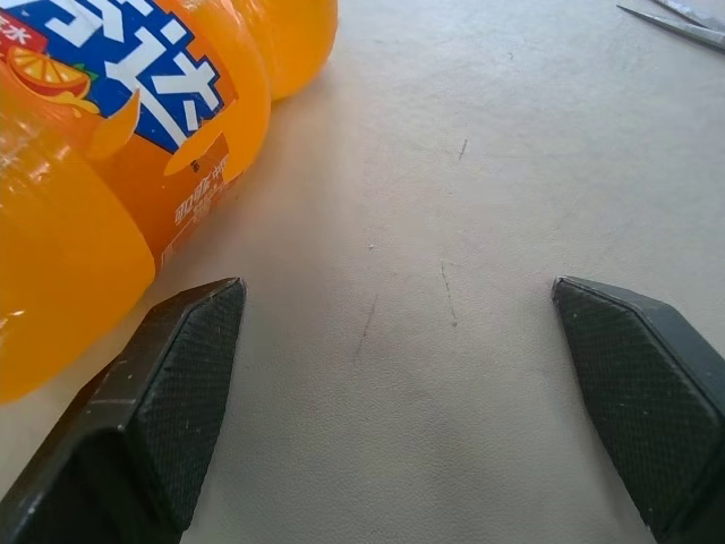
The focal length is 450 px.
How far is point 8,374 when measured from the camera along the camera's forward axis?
2.79 inches

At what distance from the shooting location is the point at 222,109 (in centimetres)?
9.0

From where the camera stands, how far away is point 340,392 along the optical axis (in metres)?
0.092

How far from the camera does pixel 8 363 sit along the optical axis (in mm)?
70

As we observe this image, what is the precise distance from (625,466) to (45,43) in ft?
0.373

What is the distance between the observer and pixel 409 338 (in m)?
0.098

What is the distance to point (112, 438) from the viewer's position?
0.181ft

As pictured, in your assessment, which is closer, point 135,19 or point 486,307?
point 135,19

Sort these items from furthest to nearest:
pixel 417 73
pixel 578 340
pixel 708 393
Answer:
pixel 417 73
pixel 578 340
pixel 708 393

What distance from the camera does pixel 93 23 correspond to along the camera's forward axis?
71 mm

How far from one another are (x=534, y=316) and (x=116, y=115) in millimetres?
91

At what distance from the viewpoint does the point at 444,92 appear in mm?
139

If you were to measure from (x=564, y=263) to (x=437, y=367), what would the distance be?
0.138 ft

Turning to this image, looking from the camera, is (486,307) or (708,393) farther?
(486,307)

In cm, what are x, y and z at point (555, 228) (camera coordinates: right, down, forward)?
(4.9, -1.2, 11.3)

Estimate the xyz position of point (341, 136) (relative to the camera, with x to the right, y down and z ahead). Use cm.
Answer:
(-0.6, -4.0, 12.9)

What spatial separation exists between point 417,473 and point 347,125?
3.76 inches
